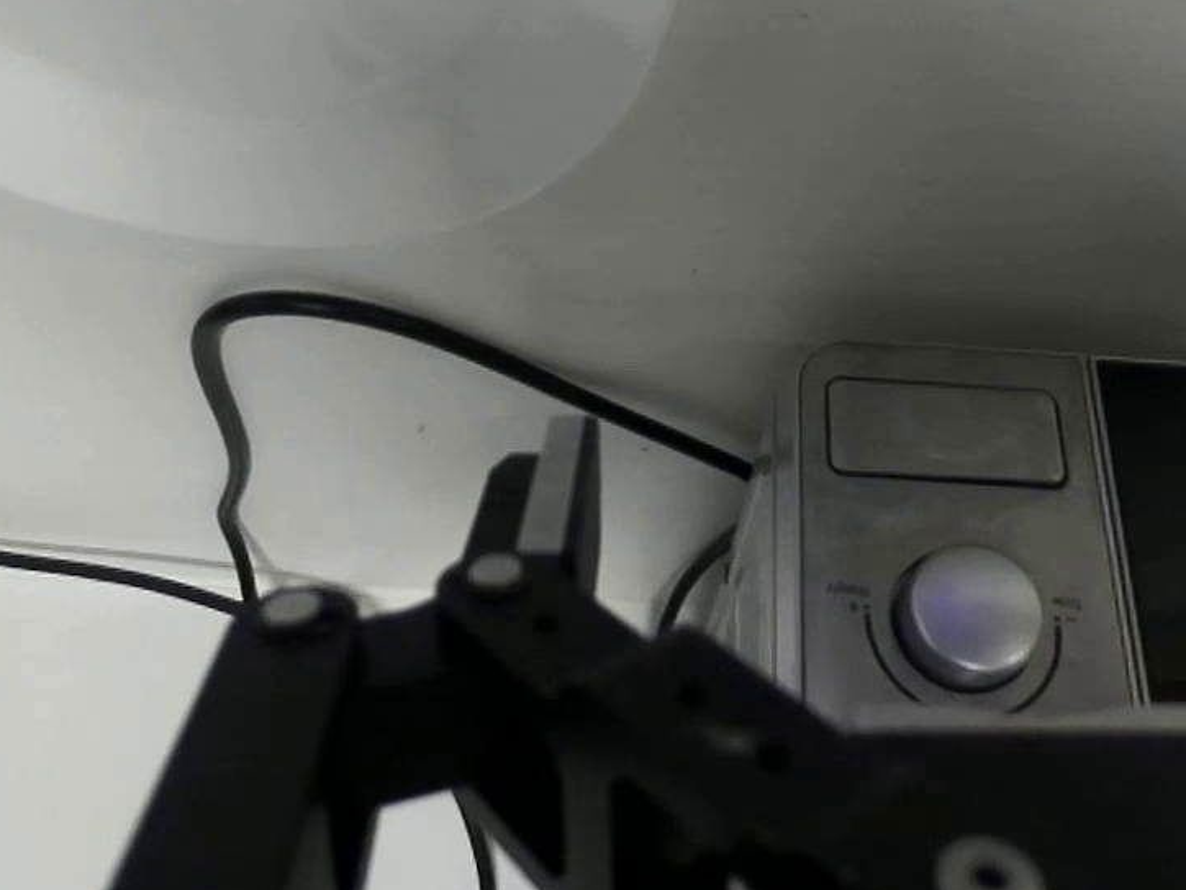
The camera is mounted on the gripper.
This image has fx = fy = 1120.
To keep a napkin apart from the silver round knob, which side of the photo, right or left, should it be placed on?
left

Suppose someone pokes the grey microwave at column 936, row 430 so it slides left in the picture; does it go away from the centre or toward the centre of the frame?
toward the centre

